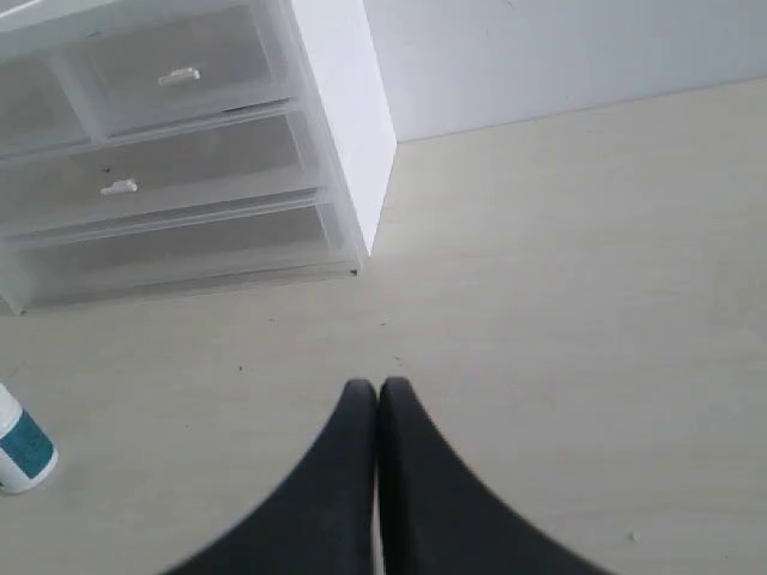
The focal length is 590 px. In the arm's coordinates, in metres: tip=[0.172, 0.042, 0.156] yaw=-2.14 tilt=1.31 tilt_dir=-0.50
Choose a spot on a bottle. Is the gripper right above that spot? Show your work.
Bottle: pixel (22, 442)
Going straight down, the gripper lands: below the image
Gap right in the image ≈ -0.260 m
Gap up in the image ≈ 0.153 m
Image right, in the arm's axes = (cos(yaw), sin(yaw)) = (cos(-2.14), sin(-2.14)) = (-0.539, -0.842)
Image up, in the arm's axes = (-sin(yaw), cos(yaw)) = (0.842, -0.539)
Move = gap right × image right + gap up × image up = -0.260 × (-0.539, -0.842) + 0.153 × (0.842, -0.539) = (0.269, 0.136) m
Goal = tip + move = (0.172, 0.042) + (0.269, 0.136) = (0.441, 0.178) m
Distance to move = √(0.269² + 0.136²) = 0.301 m
Lined up (within 0.02 m)? 0.301 ≥ 0.02, so no
